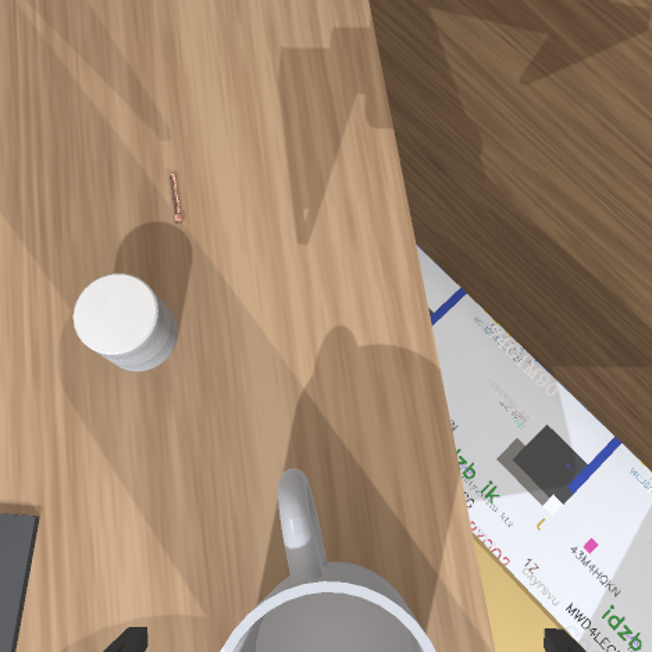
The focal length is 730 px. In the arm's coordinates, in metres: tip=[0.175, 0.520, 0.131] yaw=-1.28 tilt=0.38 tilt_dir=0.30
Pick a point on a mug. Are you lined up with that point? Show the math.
Mug: at (324, 610)
Where the gripper would land: (347, 581)
Offset right in the picture ~ -0.009 m
Offset up in the picture ~ -0.012 m
Picture right, in the arm's axes = (cos(yaw), sin(yaw)) = (cos(-1.28), sin(-1.28)) = (0.287, -0.958)
Picture up, in the arm's axes = (-sin(yaw), cos(yaw)) = (0.958, 0.287)
Move = offset right * picture right + offset up * picture up = -0.009 * (0.287, -0.958) + (-0.012) * (0.958, 0.287) = (-0.014, 0.005) m
New position = tip + move = (0.175, 0.520) + (-0.014, 0.005) = (0.161, 0.525) m
Length of the move = sqrt((-0.014)**2 + 0.005**2) = 0.015 m
Lined up (within 0.02 m)? 0.015 < 0.02, so yes
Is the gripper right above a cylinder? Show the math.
Cylinder: at (125, 323)
Where the gripper would land: (347, 581)
Offset right in the picture ~ -0.090 m
Offset up in the picture ~ 0.100 m
Picture right, in the arm's axes = (cos(yaw), sin(yaw)) = (cos(-1.28), sin(-1.28)) = (0.287, -0.958)
Picture up, in the arm's axes = (-sin(yaw), cos(yaw)) = (0.958, 0.287)
Move = offset right * picture right + offset up * picture up = -0.090 * (0.287, -0.958) + 0.100 * (0.958, 0.287) = (0.070, 0.115) m
New position = tip + move = (0.175, 0.520) + (0.070, 0.115) = (0.245, 0.635) m
Length of the move = sqrt(0.070**2 + 0.115**2) = 0.135 m
Lined up (within 0.02 m)? 0.135 >= 0.02, so no
